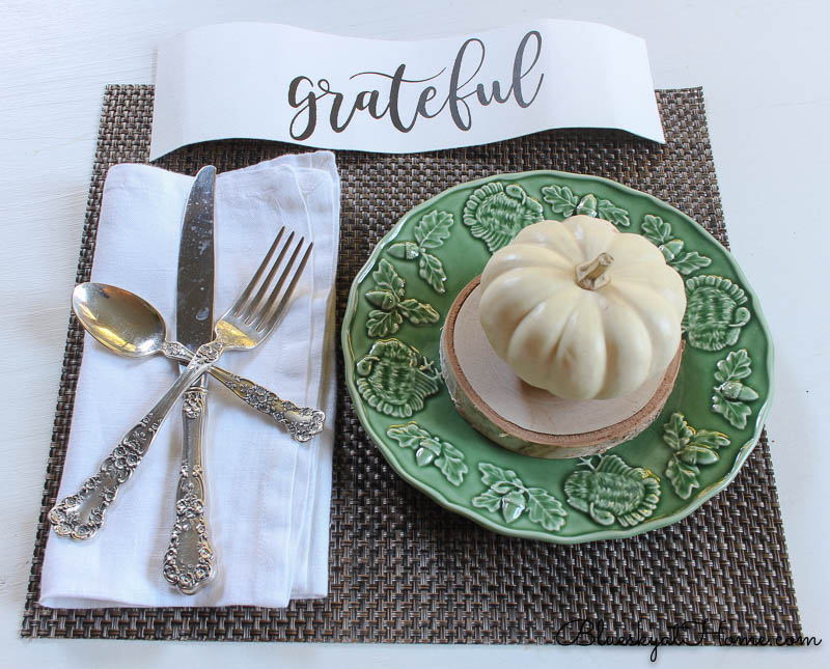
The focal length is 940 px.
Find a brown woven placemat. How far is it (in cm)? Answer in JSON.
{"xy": [400, 522], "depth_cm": 51.5}
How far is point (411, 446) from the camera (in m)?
0.494
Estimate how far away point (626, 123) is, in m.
0.615
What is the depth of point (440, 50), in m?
0.648
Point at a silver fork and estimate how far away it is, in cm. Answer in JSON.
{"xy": [139, 439], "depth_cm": 49.8}
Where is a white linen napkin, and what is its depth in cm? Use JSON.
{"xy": [237, 435], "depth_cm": 50.8}
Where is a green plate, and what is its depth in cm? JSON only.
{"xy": [532, 482], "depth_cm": 49.4}
